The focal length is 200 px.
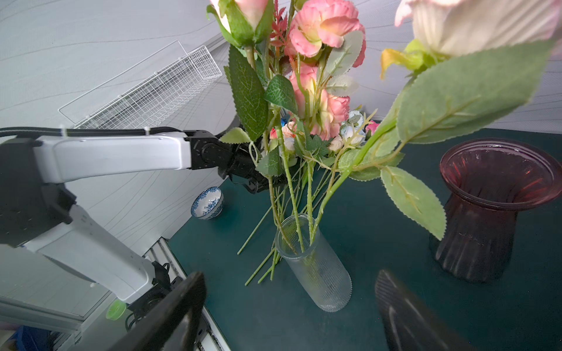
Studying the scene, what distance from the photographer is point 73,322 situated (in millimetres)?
598

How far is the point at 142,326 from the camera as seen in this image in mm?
70

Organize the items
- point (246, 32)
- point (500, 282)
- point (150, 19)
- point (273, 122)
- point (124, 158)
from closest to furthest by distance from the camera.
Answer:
1. point (246, 32)
2. point (273, 122)
3. point (124, 158)
4. point (500, 282)
5. point (150, 19)

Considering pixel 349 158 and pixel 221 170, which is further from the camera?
pixel 221 170

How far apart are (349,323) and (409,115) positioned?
0.390 m

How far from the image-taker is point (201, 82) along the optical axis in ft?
2.328

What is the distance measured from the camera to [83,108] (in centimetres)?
53.6

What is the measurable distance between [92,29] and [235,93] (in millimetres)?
690

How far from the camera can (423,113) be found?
9.1cm

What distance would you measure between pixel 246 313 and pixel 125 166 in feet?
1.203

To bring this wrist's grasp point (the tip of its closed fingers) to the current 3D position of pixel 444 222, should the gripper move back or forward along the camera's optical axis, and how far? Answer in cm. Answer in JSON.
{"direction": "forward", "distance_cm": 1.9}

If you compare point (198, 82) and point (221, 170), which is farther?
point (198, 82)

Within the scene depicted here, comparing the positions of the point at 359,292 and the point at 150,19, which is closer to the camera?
the point at 359,292

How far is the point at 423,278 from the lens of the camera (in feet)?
1.188

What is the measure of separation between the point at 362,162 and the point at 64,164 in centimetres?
37.0

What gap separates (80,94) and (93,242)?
0.446m

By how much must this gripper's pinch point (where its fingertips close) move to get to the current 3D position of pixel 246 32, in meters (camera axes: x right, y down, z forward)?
(-0.028, -0.139, 0.038)

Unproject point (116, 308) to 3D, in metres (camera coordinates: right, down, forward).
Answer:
(-0.510, 0.381, 0.589)

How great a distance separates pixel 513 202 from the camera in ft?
0.752

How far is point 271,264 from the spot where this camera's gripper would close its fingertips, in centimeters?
43.2

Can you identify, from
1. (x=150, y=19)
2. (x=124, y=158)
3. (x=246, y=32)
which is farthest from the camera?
(x=150, y=19)

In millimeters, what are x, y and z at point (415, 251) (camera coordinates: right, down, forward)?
(259, 148, 396)

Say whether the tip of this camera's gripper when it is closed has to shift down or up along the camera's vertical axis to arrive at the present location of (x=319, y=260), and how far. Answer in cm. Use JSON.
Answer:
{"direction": "down", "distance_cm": 7.0}

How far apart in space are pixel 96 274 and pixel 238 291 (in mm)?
274

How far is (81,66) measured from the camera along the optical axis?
52.1 cm

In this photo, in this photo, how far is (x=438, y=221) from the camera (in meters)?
0.115

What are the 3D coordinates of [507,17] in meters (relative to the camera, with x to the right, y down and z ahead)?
(0.074, -0.049, 0.066)
